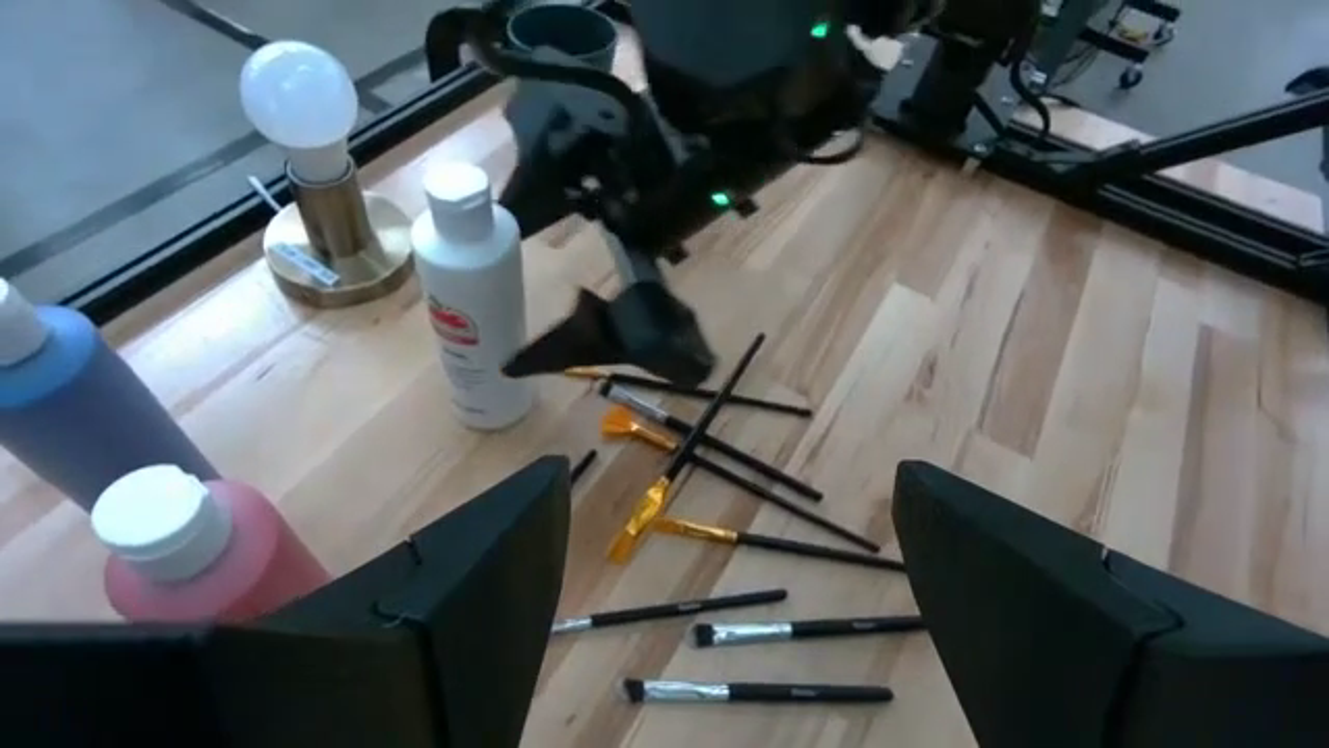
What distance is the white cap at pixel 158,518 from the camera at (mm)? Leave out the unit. 186
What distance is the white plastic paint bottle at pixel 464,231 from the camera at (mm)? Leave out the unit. 295
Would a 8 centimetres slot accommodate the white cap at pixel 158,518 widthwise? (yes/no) Yes.
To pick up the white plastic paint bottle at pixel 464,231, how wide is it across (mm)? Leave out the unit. 44
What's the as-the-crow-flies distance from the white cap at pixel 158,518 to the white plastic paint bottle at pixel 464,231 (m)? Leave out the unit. 0.160
